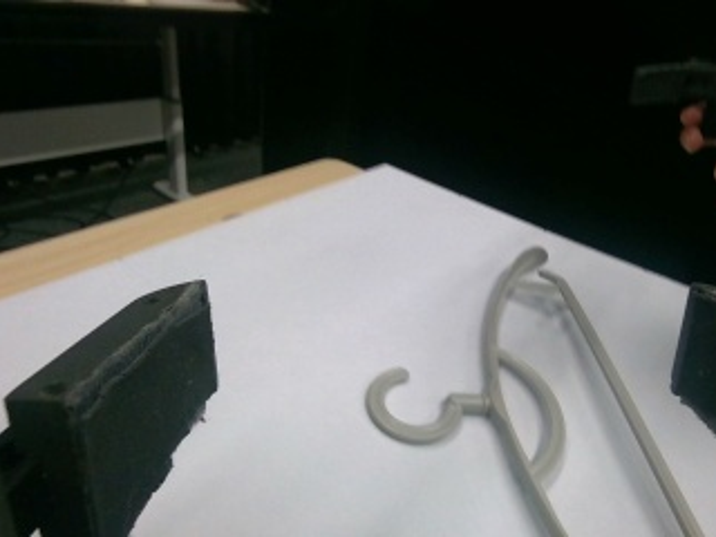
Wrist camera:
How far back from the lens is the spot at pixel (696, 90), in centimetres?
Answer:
30.9 cm
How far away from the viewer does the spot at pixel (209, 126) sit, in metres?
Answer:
2.407 m
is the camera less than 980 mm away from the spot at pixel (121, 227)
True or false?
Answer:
true
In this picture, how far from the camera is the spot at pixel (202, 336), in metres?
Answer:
0.087 m
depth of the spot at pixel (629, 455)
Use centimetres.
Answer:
31.5 cm
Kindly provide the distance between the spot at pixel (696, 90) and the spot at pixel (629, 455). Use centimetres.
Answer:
25.3 cm
